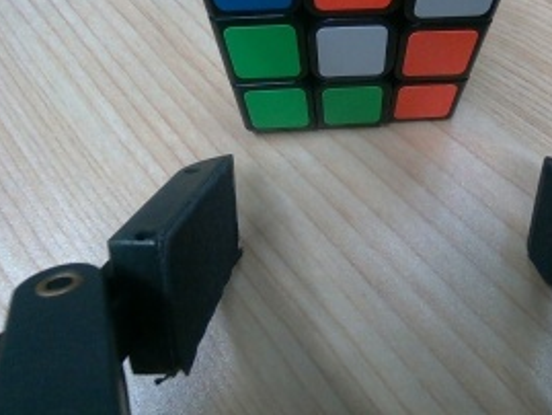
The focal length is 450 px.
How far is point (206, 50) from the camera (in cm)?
13.4
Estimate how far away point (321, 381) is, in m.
0.091
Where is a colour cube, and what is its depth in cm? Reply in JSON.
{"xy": [351, 5], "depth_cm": 7.6}
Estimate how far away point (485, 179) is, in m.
0.113
